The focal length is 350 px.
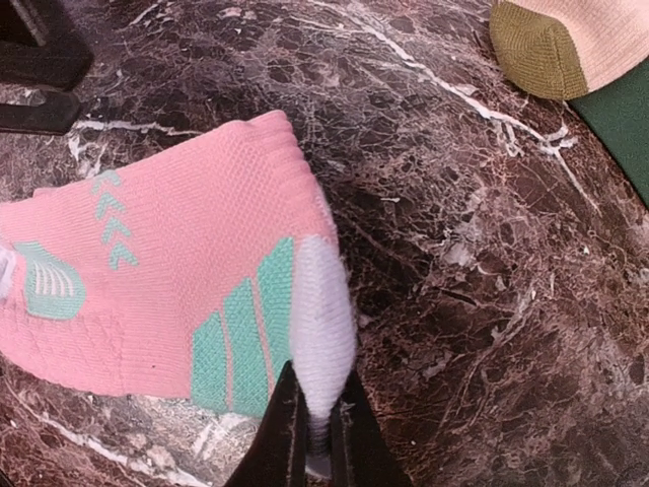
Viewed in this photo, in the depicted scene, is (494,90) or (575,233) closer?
(575,233)

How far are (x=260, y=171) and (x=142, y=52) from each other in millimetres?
172

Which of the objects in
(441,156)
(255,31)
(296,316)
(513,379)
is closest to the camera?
(296,316)

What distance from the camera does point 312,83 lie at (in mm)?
171

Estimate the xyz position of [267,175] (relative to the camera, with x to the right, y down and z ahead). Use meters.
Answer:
(-0.013, -0.019, 0.092)

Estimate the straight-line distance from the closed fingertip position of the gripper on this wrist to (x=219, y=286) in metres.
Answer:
0.038

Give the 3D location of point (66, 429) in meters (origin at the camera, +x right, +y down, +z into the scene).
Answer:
(-0.128, 0.095, 0.130)

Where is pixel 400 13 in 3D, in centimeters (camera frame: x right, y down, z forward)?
(5.5, -14.8, 18.5)

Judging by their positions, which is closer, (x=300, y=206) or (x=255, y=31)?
(x=300, y=206)

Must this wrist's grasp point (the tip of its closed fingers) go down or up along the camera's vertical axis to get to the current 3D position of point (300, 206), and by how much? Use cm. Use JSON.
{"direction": "up", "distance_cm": 4.0}

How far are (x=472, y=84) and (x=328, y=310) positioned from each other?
6.49 inches

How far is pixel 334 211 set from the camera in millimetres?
153

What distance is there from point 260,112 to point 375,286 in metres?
0.103

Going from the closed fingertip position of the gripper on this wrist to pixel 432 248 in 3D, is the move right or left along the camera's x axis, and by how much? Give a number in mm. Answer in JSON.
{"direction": "right", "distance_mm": 51}

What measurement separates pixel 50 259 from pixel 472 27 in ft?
0.864

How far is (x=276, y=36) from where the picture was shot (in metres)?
0.182

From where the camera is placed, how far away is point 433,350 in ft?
0.450

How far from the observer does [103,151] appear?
0.167 m

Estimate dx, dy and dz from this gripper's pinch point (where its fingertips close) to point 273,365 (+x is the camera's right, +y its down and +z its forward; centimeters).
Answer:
(-1.3, 0.4, 1.2)

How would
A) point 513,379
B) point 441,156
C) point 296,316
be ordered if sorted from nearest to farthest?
1. point 296,316
2. point 513,379
3. point 441,156

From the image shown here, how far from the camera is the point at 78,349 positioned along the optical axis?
108 mm

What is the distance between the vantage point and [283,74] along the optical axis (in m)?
0.173

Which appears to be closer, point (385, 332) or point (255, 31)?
point (385, 332)

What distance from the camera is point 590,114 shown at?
0.150 m

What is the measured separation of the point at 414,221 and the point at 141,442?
0.533 feet

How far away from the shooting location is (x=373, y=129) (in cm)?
16.3

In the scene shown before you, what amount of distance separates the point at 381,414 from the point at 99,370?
0.114 m
